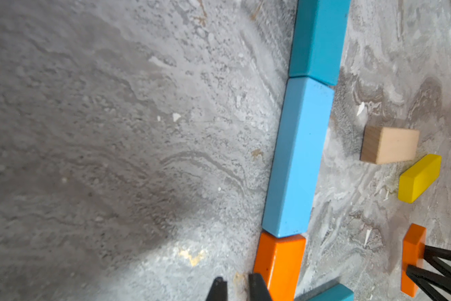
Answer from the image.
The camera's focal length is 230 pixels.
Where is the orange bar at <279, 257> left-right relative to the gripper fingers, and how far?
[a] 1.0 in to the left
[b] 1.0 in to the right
b
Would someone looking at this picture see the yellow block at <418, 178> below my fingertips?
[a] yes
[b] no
b
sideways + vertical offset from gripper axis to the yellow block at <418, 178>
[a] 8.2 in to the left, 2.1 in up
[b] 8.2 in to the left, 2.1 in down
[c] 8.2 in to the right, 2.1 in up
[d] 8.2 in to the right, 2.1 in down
d
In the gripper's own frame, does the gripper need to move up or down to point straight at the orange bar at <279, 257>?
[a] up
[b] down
b
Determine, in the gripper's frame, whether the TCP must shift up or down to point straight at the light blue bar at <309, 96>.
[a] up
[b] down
a
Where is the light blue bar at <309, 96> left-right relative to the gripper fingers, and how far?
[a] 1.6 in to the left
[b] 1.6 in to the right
b
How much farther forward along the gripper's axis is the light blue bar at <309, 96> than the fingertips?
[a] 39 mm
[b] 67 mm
b
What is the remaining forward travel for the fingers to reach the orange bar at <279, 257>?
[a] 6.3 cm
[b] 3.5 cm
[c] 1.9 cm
b
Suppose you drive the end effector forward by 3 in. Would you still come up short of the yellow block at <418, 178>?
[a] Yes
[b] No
a
